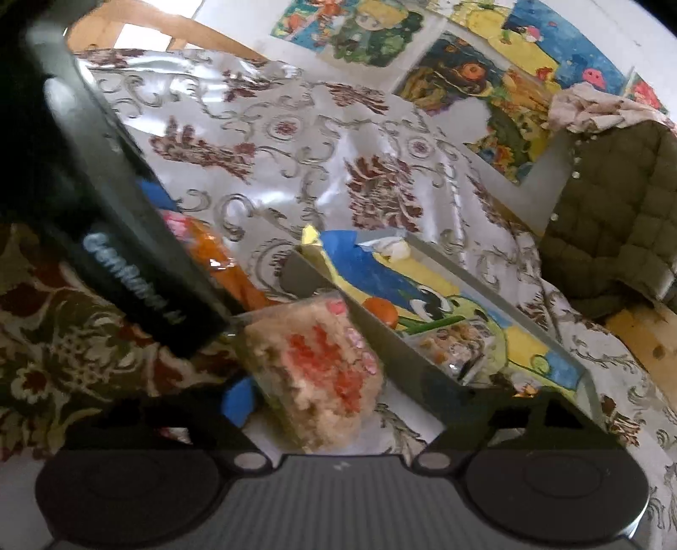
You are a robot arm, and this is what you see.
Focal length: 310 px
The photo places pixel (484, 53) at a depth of 75.5 centimeters.
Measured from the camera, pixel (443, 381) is 20.0 centimeters away.
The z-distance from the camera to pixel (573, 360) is 35.3 centimeters.
